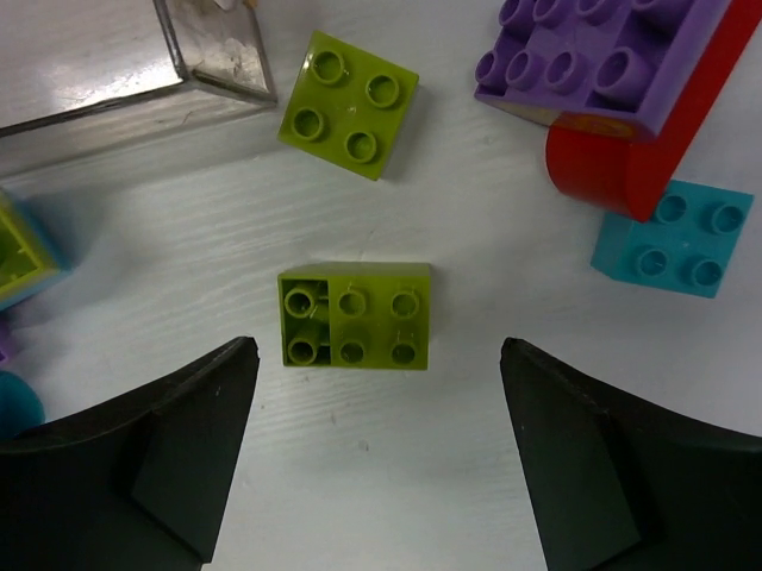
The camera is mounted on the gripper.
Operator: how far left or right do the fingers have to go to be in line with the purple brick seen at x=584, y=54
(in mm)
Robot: Right: 47 mm.
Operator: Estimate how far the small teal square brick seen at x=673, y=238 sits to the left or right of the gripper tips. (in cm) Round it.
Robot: Right: 9 cm.
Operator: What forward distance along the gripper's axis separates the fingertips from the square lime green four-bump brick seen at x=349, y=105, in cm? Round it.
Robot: Around 4 cm.
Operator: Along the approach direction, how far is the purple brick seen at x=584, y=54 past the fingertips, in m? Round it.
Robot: Around 0.03 m.
